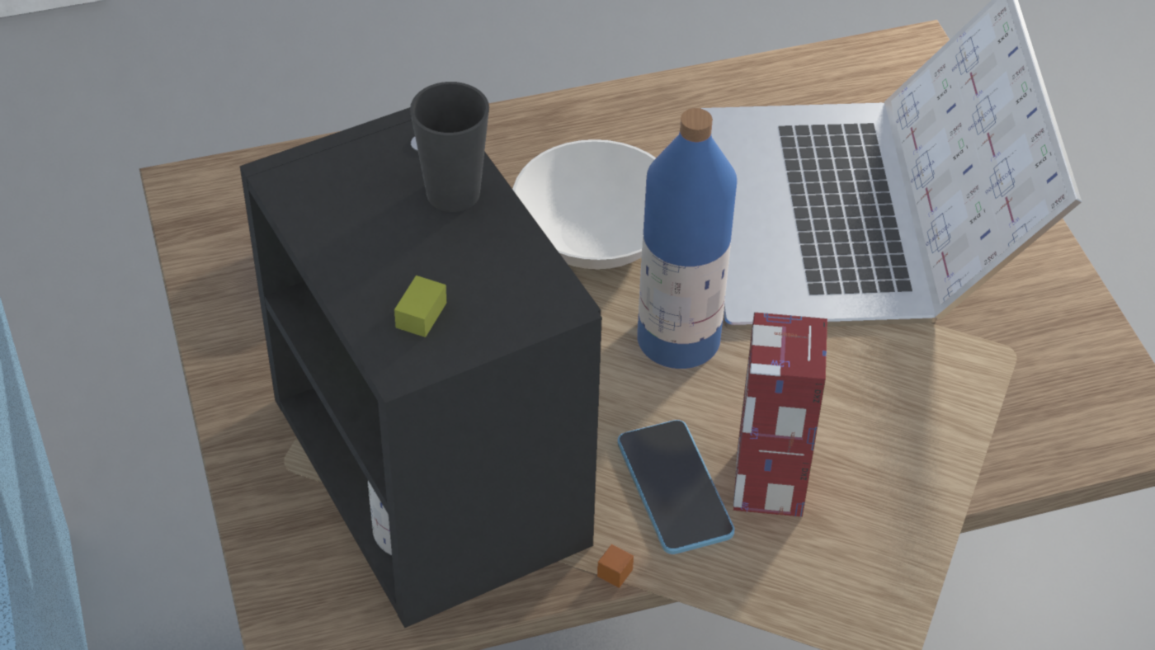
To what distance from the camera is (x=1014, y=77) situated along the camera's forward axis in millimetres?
2174

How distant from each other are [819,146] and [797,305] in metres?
0.25

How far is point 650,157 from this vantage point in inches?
87.87

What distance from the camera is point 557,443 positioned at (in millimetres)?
1802

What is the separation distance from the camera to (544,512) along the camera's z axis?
1.87 metres

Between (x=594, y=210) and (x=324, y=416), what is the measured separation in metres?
0.41

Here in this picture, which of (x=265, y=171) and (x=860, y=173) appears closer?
(x=265, y=171)

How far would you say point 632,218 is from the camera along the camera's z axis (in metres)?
2.24

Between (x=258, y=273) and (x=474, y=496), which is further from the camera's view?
(x=258, y=273)

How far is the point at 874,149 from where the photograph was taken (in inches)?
90.91

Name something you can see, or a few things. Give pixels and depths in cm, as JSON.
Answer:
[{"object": "block", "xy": [420, 306], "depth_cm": 168.1}, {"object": "box", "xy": [780, 413], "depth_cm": 186.6}]

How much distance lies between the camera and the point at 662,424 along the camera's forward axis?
2044 mm

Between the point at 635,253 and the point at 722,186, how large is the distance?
0.22 metres

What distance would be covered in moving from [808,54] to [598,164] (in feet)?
1.13

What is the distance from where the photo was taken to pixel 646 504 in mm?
1978

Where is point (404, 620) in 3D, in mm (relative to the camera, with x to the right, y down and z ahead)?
(-160, 274, 1879)

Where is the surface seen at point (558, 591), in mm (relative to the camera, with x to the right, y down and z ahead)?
(-18, 253, 1919)

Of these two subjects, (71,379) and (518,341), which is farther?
(71,379)
